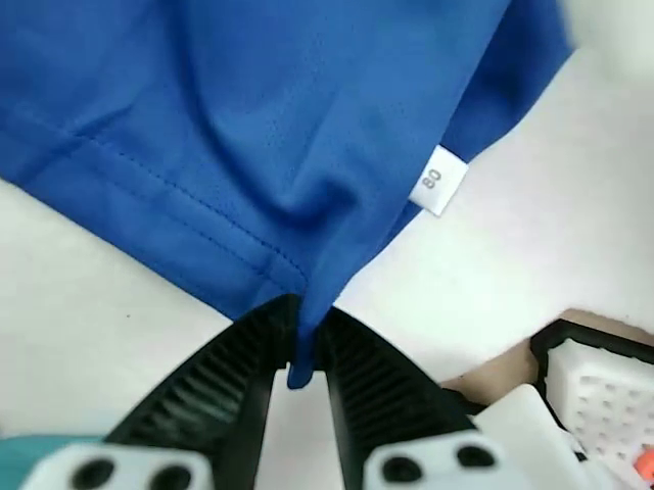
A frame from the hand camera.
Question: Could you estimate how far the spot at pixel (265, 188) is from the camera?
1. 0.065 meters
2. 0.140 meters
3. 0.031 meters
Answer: 2

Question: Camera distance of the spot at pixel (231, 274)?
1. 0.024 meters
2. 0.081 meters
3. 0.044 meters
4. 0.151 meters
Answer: 4

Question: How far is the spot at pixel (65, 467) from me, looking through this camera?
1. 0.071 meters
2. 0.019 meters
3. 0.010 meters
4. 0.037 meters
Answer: 1

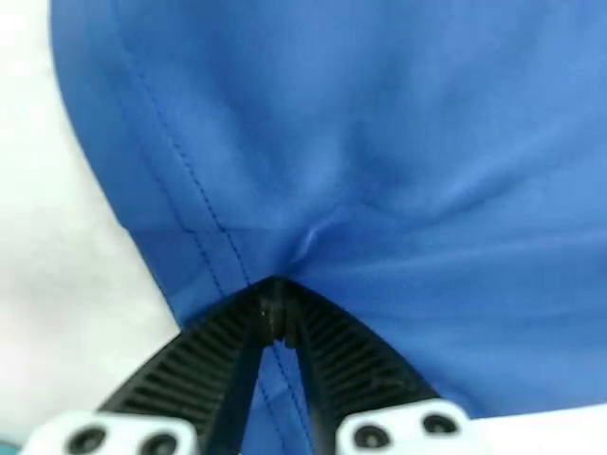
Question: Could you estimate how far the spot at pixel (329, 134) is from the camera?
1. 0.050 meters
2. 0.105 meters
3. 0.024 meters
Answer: 2

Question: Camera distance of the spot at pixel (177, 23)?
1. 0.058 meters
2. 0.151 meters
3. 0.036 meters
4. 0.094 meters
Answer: 4

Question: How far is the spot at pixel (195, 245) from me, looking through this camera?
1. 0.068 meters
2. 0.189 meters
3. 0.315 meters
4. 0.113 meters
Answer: 4

